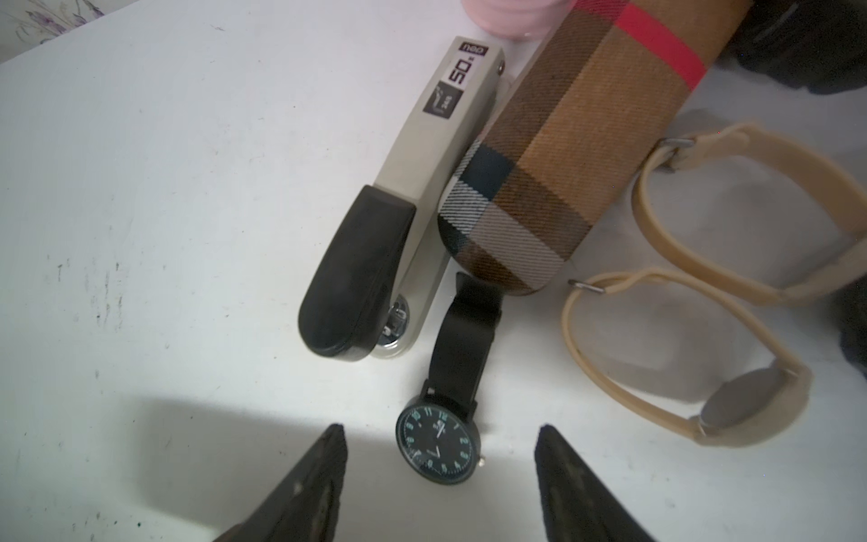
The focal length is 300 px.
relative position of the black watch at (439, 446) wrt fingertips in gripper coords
right: 0 mm / down: 44 mm / forward: 30 mm
